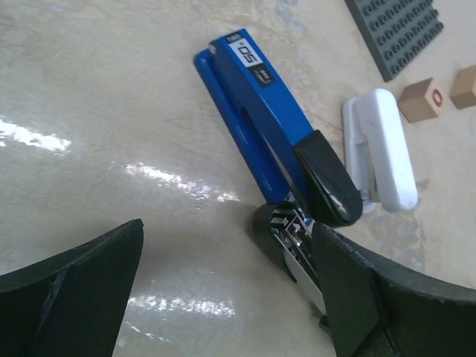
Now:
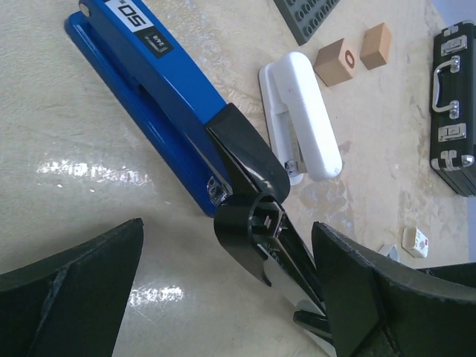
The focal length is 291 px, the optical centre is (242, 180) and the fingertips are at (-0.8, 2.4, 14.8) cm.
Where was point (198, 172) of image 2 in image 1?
[279, 187]
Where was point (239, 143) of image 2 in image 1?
[321, 165]
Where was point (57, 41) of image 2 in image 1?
[187, 70]
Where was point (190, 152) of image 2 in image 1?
[275, 169]
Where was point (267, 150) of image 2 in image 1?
[344, 175]
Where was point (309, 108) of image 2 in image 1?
[388, 141]
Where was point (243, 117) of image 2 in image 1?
[327, 144]
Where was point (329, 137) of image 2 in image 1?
[407, 171]
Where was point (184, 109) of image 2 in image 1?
[278, 131]
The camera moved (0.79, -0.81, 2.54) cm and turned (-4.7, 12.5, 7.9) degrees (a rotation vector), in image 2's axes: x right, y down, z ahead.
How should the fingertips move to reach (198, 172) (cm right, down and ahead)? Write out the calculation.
Same point in image 1: (279, 187)
Lens distortion: small
Without the rotation = (279, 187) rotated by (4.7, -12.5, -7.9) degrees = (214, 162)
Disparity in x = 214 - 198 = 16 px
Pixels from centre = 214 - 242 = -28 px
Depth = (focal length * move right - pixels from centre * move ahead) / disparity = (291 * 0.79 - (-28) * 2.54) / 16 = (229.89 - (-71.12)) / 16 = 301.01 / 16 = 18.8 cm
Right of the camera = (x - centre x) * depth / focal length = (198 - 242) * 18.8 / 291 = -2.8 cm
Down from the camera = (y - centre y) * depth / focal length = (172 - 180) * 18.8 / 291 = -0.5 cm
Offset = (right, down, depth) - fingertips = (-2.8, -0.5, 18.8) - (-0.8, 2.4, 14.8) = (-2.0, -2.9, 4.0) cm
Would closing now pinch that exact spot? no
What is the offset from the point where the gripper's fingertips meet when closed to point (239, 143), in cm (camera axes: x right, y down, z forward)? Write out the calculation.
Same point in image 1: (321, 165)
Lens distortion: small
Without the rotation = (321, 165) rotated by (4.7, -12.5, -7.9) degrees = (252, 136)
Disparity in x = 252 - 239 = 13 px
Pixels from centre = 252 - 242 = 10 px
Depth = (focal length * move right - pixels from centre * move ahead) / disparity = (291 * 0.79 - 10 * 2.54) / 13 = (229.89 - 25.4) / 13 = 204.49 / 13 = 15.7 cm
Right of the camera = (x - centre x) * depth / focal length = (239 - 242) * 15.7 / 291 = -0.2 cm
Down from the camera = (y - centre y) * depth / focal length = (143 - 180) * 15.7 / 291 = -2.0 cm
Offset = (right, down, depth) - fingertips = (-0.2, -2.0, 15.7) - (-0.8, 2.4, 14.8) = (0.6, -4.4, 0.9) cm
Would closing now pinch that exact spot? no
